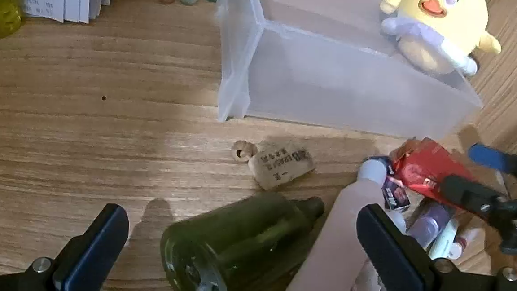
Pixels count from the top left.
[request] From the camera's view, does putting your hand on the right side of the yellow chick plush and pushing move the yellow chick plush toward the pink tube?
[reply] yes
[request] Suppose the planner mirrors the frame horizontally. Which side, right or left, holds the yellow chick plush?
[reply] left
[request] On the horizontal interval spanning the centers of the dark green bottle at (238, 256) and the pink tube, which end, right or left, is the dark green bottle at (238, 256) at?
[reply] left
